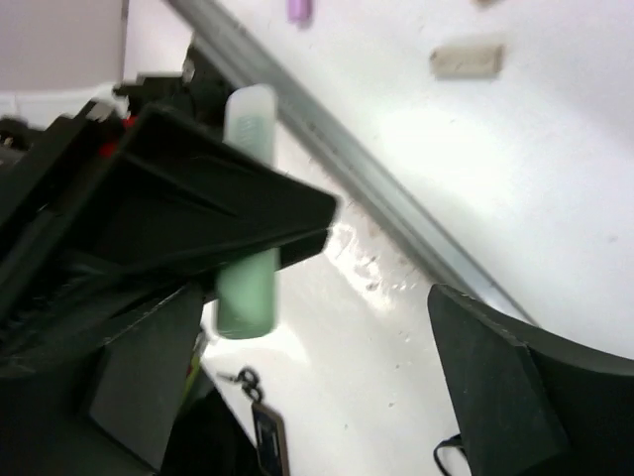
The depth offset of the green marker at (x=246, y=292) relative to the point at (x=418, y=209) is -236 millimeters.
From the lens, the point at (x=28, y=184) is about 119 millimeters away.
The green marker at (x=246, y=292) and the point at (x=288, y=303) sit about 434 millimeters from each other.
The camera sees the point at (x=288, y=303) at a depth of 576 millimeters.
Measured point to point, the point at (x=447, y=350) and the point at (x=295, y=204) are 74 millimeters apart.
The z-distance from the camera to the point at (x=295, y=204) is 150 millimeters.
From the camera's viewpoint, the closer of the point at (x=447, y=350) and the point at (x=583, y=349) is the point at (x=583, y=349).
